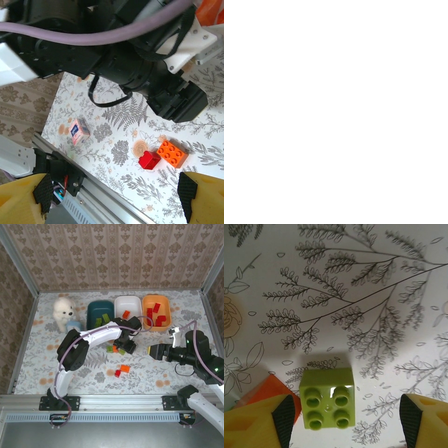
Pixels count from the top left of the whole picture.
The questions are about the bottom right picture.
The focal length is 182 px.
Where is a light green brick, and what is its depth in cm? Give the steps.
Position in the image: (327, 397)
Endpoints: (326, 369), (328, 427)
Size in pixels = sqrt((328 - 326)^2 + (427 - 369)^2) = 58 px
Actual size: about 3.5 cm
Distance from the camera = focal length * actual size / size in pixels = 182 * 3.5 / 58 = 11.0 cm
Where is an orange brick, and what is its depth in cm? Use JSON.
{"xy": [267, 392], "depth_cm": 11.0}
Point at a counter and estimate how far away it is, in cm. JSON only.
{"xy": [379, 280], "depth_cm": 10.3}
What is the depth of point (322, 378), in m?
0.109
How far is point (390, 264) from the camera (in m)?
0.100
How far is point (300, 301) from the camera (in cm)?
10.5
